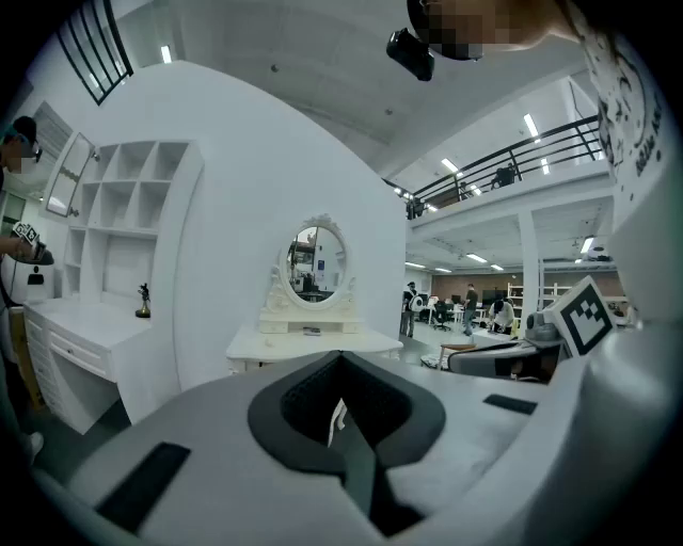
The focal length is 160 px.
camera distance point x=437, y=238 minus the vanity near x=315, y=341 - 293.3 cm
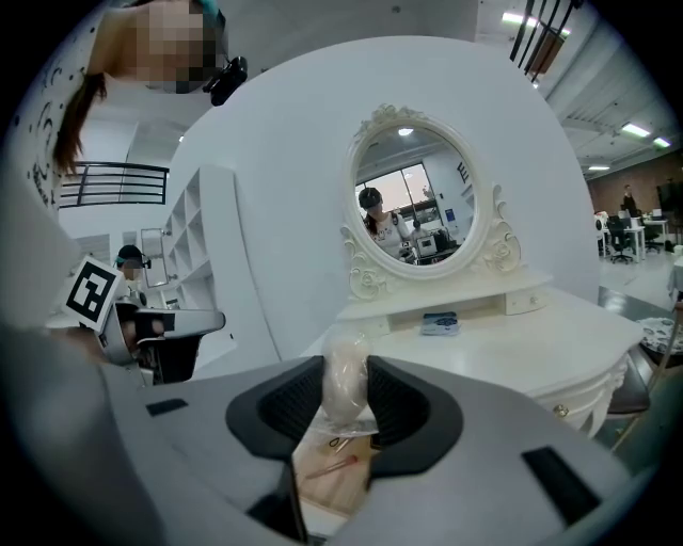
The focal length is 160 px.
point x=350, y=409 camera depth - 9.5 cm
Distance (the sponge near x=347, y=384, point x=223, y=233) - 105.3 cm
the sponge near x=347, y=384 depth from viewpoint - 9.8 cm
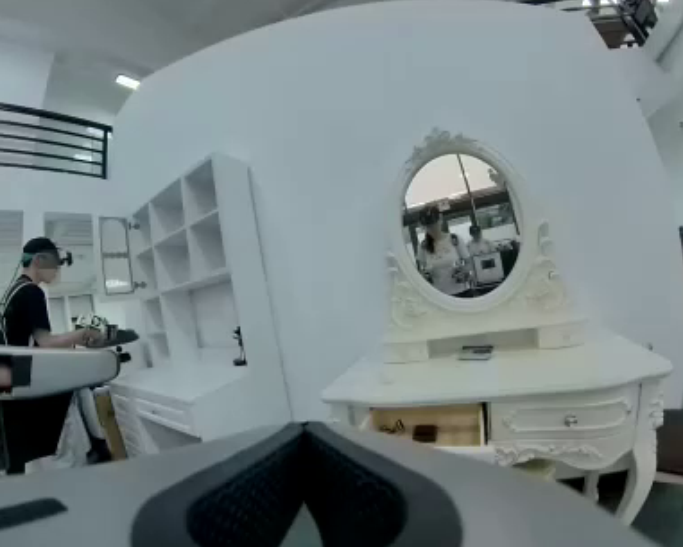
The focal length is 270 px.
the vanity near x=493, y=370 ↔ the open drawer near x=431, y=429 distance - 25.1 cm
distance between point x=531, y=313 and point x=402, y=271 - 50.8 cm
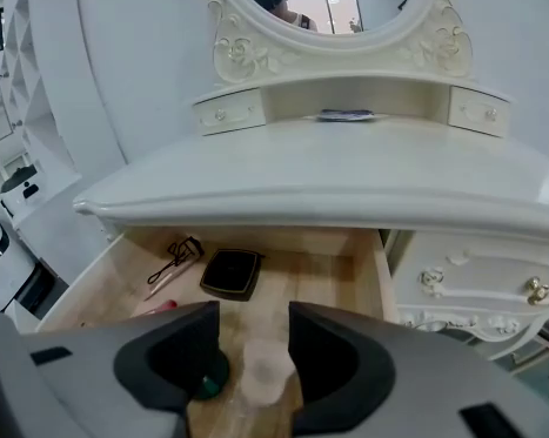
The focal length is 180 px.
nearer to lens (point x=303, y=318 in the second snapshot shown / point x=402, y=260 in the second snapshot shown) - point x=402, y=260 in the second snapshot shown
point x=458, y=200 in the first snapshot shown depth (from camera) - 274.3 cm
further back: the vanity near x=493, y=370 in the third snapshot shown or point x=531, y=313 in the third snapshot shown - point x=531, y=313 in the third snapshot shown
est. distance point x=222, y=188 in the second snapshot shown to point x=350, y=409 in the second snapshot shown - 124.5 cm
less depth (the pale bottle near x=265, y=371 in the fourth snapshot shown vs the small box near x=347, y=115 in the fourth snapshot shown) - the pale bottle
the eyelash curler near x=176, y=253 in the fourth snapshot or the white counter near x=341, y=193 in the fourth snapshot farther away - the eyelash curler
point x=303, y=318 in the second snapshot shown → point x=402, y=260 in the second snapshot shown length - 58.7 cm
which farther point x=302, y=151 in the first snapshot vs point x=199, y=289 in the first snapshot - point x=302, y=151 in the first snapshot
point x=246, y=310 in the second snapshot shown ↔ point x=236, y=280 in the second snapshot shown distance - 18.9 cm
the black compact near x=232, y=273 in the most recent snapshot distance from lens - 21.0 cm
